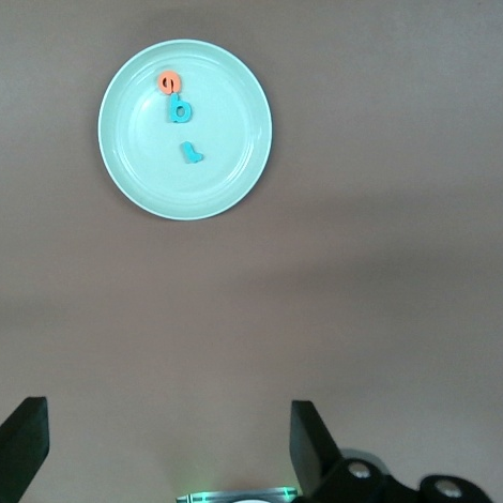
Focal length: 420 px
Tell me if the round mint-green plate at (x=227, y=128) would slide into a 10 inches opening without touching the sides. yes
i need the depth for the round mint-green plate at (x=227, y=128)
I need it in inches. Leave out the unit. 19.3
